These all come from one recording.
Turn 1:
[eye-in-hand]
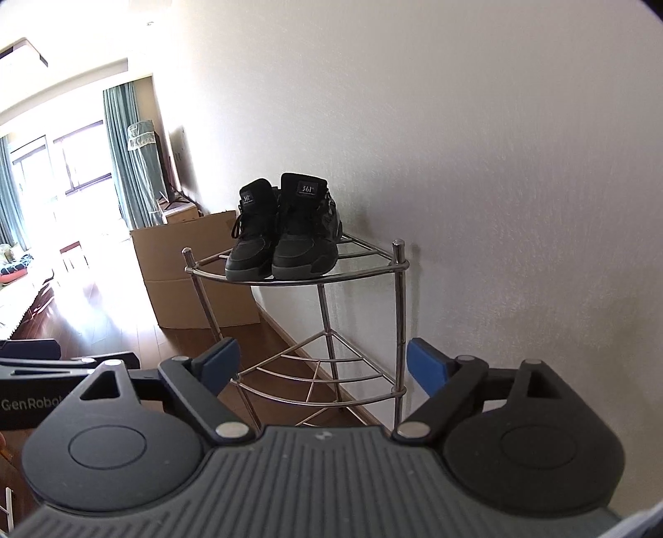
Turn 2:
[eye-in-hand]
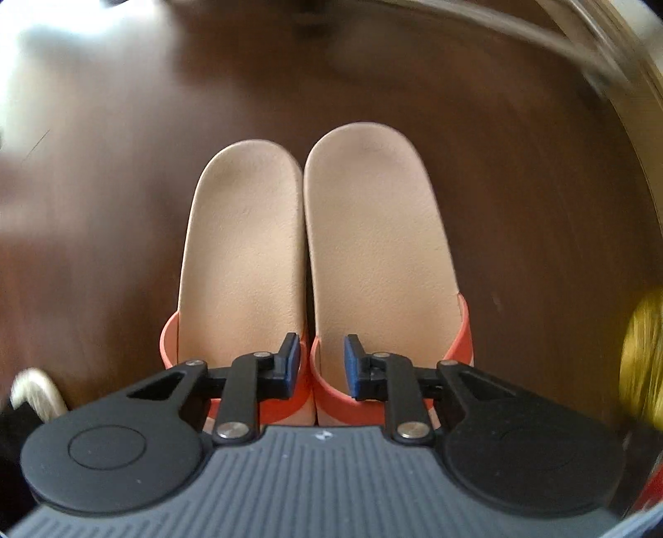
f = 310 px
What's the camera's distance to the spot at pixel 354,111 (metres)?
0.20 m.

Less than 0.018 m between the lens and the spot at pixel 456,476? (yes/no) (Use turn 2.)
no

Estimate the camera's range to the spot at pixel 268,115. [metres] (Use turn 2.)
0.20 m, roughly.

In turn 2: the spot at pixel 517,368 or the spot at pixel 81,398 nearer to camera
That would be the spot at pixel 517,368.

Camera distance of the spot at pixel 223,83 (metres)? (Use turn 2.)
0.21 m, roughly.

